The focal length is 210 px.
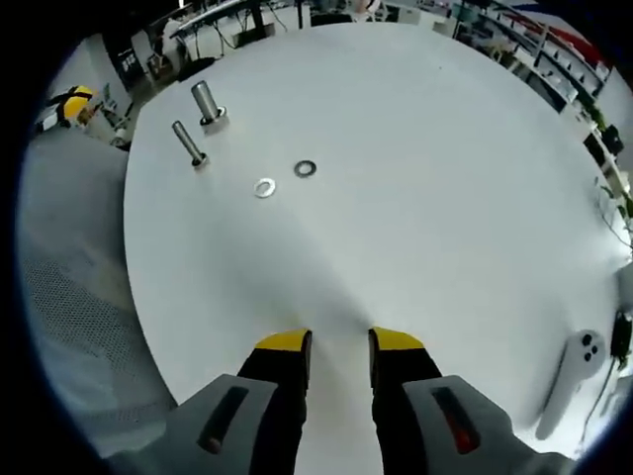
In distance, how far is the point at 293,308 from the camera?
0.130 m

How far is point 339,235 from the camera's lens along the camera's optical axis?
148 mm

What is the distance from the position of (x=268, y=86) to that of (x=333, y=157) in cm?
18.5

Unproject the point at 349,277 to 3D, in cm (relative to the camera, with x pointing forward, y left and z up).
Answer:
(13.6, -1.2, -2.6)

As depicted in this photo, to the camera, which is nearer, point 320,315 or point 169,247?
point 320,315

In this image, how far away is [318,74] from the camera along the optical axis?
24.2cm

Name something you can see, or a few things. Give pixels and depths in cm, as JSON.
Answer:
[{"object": "white table", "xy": [415, 198], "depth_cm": 15.7}]

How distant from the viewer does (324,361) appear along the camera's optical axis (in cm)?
11.7

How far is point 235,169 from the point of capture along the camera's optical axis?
0.175 metres

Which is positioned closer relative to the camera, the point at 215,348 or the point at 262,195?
the point at 215,348

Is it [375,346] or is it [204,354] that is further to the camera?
[204,354]

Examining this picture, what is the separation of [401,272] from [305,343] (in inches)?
3.15

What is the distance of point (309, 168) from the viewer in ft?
0.559

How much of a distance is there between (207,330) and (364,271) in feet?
0.402

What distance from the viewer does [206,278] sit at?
0.453 feet

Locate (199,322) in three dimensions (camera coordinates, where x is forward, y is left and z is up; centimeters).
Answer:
(12.6, 9.9, -6.3)

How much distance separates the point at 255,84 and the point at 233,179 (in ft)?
0.647

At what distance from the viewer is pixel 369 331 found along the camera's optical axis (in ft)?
0.374
